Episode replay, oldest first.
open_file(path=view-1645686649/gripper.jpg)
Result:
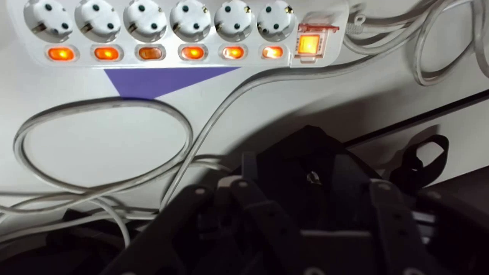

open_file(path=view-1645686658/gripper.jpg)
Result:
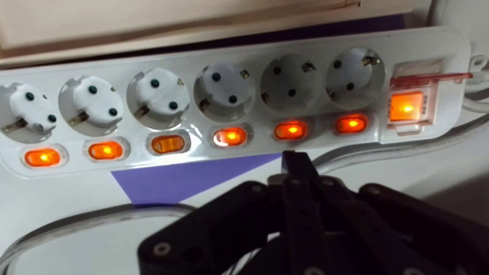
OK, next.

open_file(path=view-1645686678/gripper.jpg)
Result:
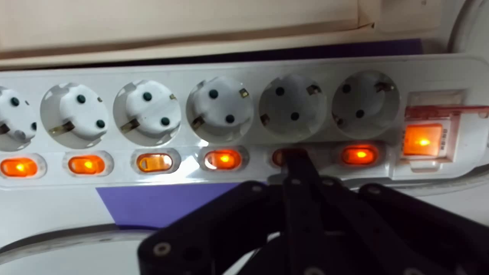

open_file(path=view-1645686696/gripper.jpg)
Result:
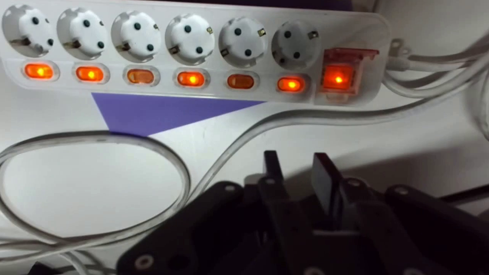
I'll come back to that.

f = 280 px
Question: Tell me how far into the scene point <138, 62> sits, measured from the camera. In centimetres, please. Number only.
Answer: 23.1

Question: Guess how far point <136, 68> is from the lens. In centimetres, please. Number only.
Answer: 23.3

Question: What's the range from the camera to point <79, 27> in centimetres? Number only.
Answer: 23.6

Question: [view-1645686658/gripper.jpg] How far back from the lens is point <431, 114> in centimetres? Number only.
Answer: 19.2

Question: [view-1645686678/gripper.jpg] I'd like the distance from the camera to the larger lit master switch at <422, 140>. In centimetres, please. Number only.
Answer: 16.9

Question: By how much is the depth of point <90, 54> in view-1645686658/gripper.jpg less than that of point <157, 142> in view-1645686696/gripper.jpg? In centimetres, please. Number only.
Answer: 12.0

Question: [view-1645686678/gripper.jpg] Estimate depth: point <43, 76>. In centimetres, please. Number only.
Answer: 15.8

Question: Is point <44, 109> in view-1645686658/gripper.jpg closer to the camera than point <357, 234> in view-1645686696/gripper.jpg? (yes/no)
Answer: No

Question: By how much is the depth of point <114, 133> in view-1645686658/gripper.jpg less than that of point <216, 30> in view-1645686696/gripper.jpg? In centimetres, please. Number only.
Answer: 3.5

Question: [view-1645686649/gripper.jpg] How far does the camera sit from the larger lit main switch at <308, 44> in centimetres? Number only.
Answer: 29.8

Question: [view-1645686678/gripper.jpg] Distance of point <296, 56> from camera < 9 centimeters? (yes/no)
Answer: No

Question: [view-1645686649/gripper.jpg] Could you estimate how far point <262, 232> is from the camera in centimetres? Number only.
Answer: 8.8

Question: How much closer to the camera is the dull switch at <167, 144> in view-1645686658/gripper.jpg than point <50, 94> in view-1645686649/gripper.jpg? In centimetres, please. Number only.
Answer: 14.1

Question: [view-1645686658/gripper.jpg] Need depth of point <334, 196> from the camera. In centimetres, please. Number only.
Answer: 11.5

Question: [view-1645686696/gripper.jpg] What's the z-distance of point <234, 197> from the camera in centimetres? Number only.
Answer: 11.4

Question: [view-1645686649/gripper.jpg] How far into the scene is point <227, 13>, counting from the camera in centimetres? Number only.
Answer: 28.5

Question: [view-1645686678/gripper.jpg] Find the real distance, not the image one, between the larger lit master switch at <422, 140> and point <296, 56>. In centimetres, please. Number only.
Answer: 9.2

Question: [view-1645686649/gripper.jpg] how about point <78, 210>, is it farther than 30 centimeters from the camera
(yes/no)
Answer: Yes

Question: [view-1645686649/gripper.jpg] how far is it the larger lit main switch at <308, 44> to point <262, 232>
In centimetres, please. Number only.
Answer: 25.3

